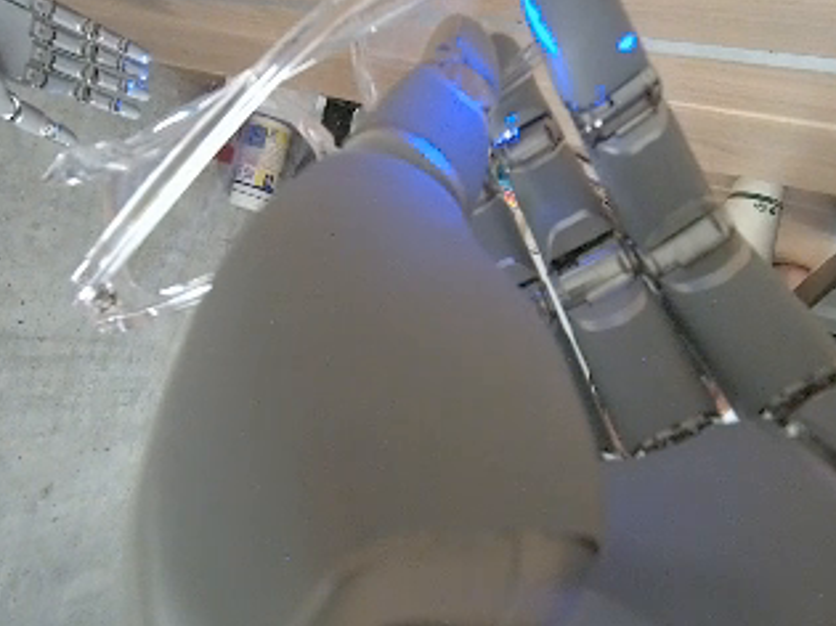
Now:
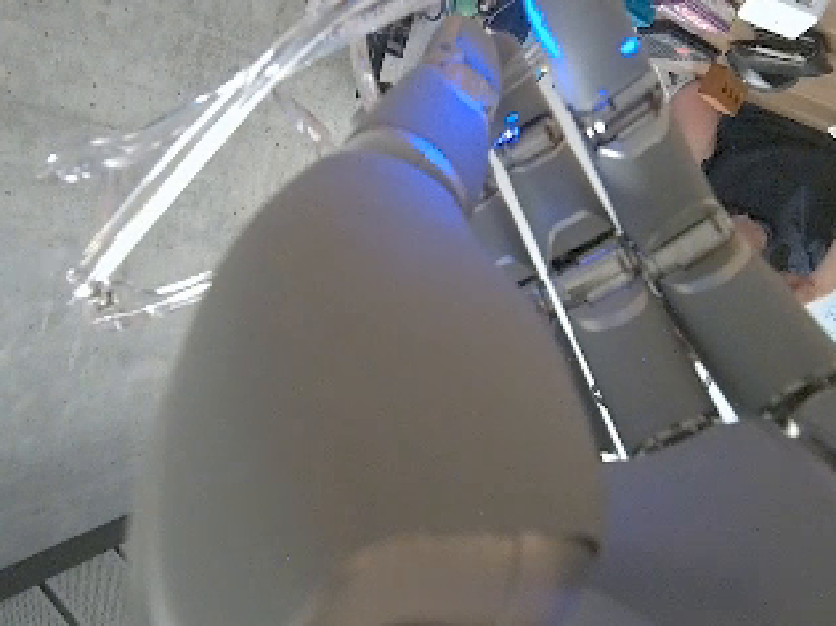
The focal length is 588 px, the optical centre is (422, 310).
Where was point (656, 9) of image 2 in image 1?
hidden
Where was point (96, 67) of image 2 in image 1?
[25, 286]
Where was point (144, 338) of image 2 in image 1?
[81, 548]
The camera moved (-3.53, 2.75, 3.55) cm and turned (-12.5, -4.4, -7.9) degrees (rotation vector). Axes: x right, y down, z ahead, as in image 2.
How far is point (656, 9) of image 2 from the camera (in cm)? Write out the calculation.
Same point in image 1: hidden, so can't triangulate
Depth by eye: about 83.1 cm
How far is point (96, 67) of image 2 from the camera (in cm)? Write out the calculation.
Same point in image 1: (25, 286)
Lens distortion: small, but non-square pixels can throw off triangulation
Depth by eye: about 107.1 cm
